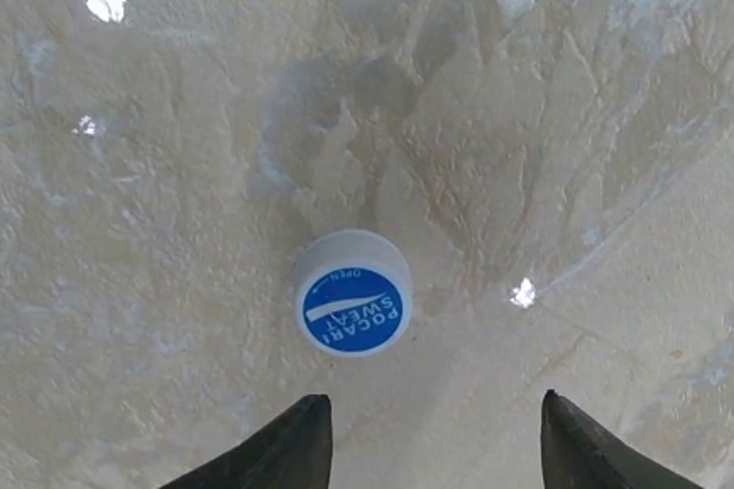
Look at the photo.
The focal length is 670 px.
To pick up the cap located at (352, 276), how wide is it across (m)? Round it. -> 0.03 m
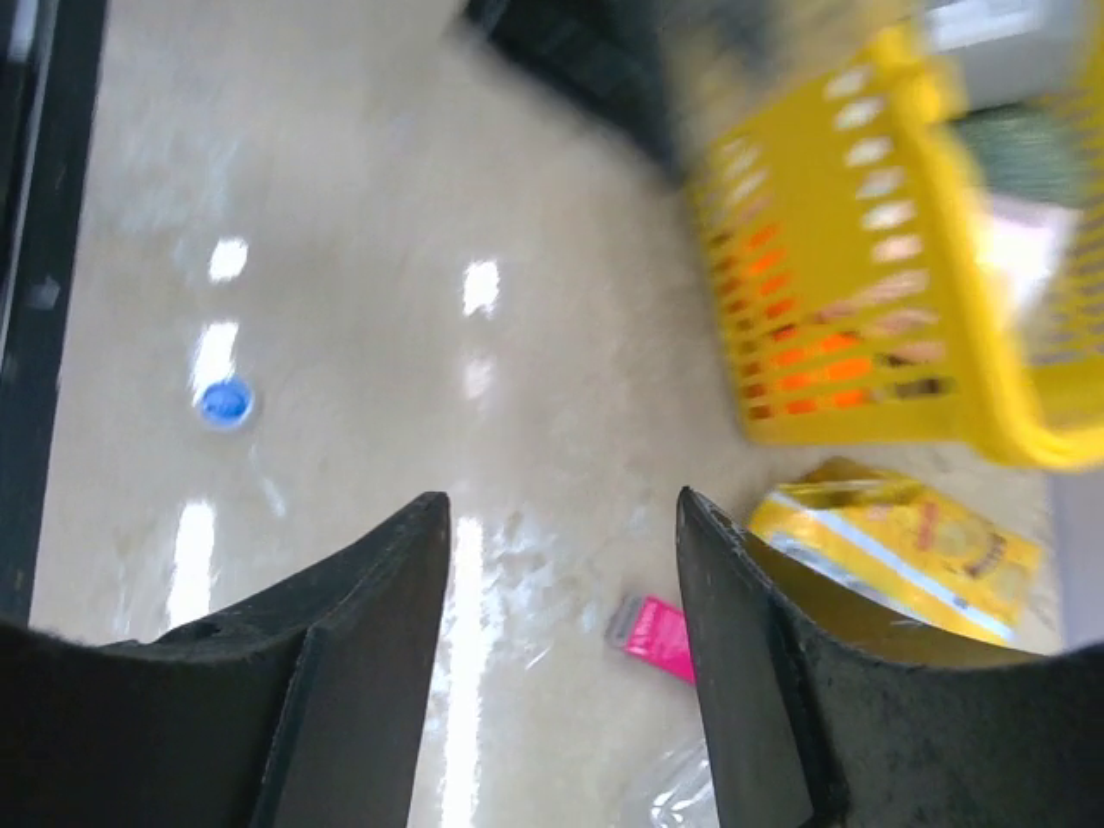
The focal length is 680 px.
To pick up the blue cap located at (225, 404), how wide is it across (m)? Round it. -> 0.03 m
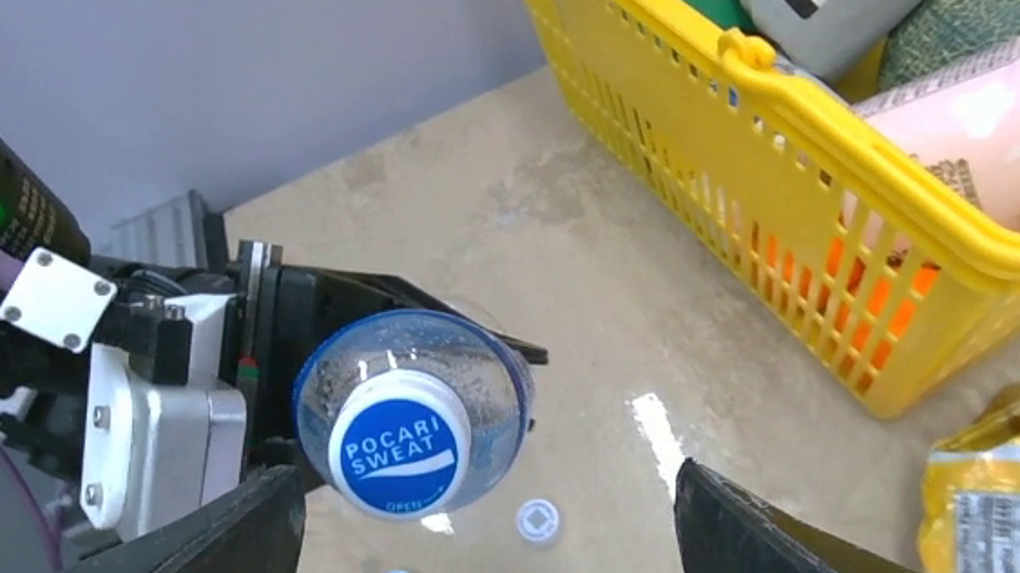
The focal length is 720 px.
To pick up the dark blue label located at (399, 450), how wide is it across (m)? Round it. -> 0.02 m
